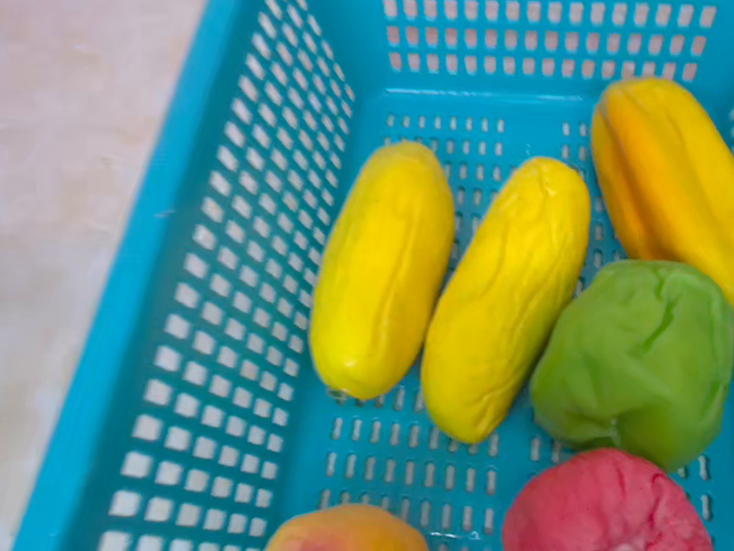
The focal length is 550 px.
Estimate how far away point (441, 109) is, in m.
0.321
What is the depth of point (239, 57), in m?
0.219
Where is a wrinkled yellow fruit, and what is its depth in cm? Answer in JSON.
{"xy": [511, 287], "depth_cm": 22.5}
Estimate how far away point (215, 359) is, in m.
0.205
